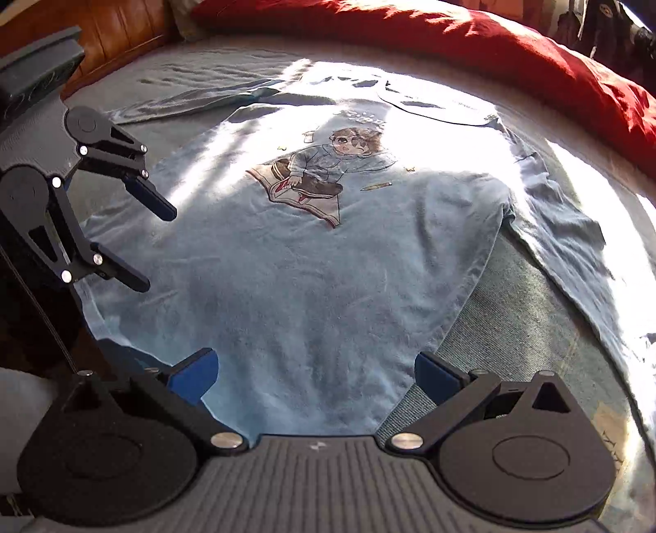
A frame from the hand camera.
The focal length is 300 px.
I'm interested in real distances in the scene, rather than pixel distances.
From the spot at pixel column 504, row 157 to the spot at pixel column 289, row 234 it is 11.2 inches.
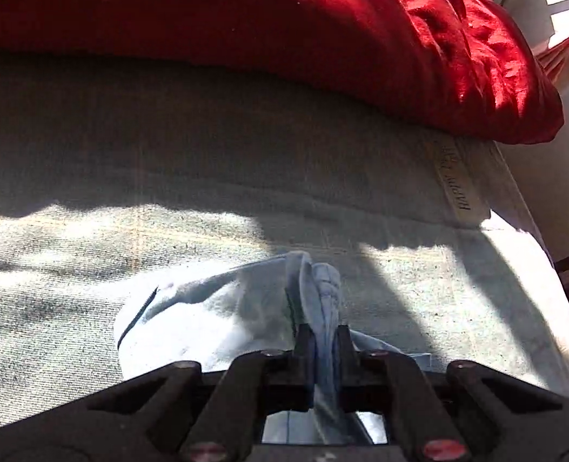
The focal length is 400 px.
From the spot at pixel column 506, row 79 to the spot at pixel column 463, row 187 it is 9.1 inches.
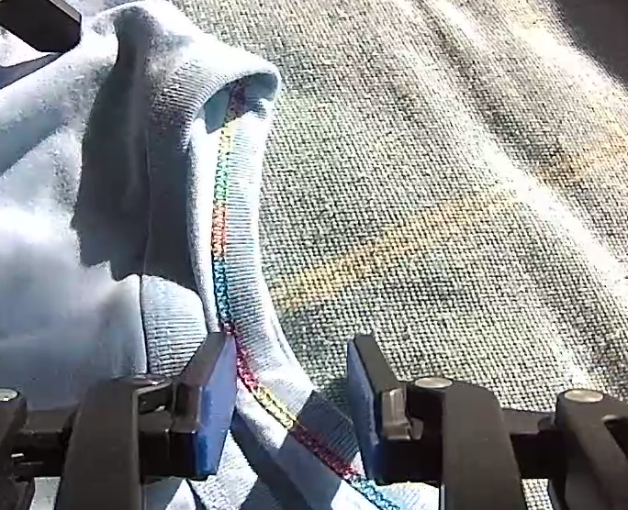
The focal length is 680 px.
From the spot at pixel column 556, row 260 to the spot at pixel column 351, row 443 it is 3.1 inches.
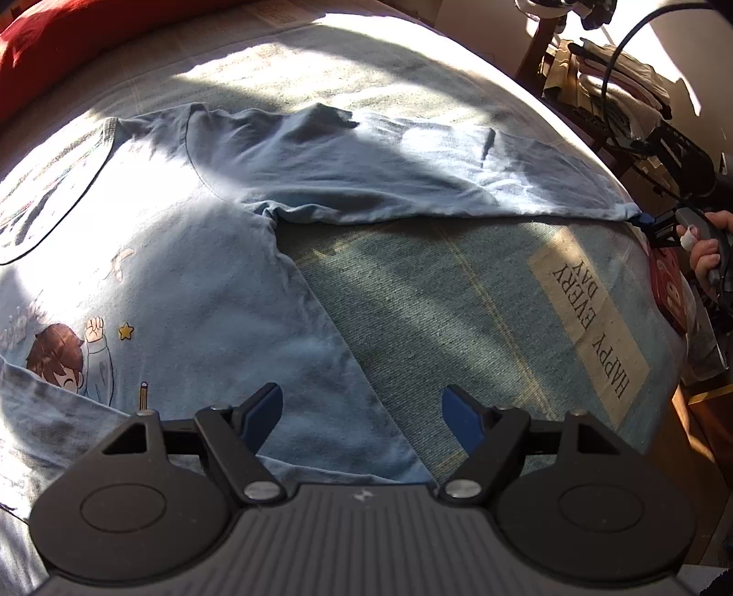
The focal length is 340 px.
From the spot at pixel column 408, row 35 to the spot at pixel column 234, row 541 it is 21.8 inches.
